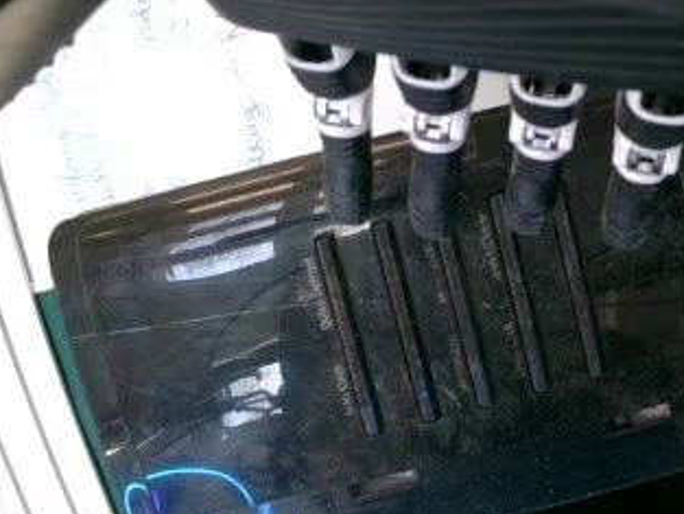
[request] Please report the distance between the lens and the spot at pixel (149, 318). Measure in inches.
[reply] 9.7 inches
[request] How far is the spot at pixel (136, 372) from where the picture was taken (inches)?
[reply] 9.8 inches
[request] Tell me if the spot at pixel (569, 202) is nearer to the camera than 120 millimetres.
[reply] no
